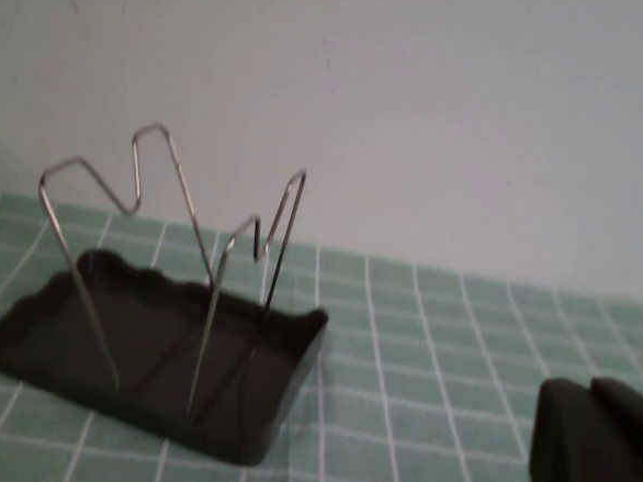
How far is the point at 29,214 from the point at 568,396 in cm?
57.0

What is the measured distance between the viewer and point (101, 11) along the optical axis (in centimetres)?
52.3

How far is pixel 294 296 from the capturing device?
1.876ft

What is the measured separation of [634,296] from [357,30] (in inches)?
16.03

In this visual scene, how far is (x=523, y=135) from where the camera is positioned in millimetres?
586

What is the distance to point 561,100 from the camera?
56.9 centimetres

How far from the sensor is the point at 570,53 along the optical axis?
544mm

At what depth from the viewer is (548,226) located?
2.110 feet

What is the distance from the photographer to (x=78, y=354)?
45.2 centimetres

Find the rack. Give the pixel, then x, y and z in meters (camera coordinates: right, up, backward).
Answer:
(158,343), at (-0.118, -0.074, -0.482)

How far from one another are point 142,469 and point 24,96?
33.9 cm

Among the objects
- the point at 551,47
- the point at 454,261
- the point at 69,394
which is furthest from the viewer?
the point at 454,261

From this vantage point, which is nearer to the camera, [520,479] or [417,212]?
[520,479]

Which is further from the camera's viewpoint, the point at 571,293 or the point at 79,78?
the point at 571,293

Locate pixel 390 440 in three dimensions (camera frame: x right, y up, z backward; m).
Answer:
(0.046, -0.135, -0.449)

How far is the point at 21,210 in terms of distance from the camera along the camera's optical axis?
59.5 centimetres

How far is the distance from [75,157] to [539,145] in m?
0.410

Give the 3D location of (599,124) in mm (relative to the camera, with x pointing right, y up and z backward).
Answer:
(241, 101, -583)
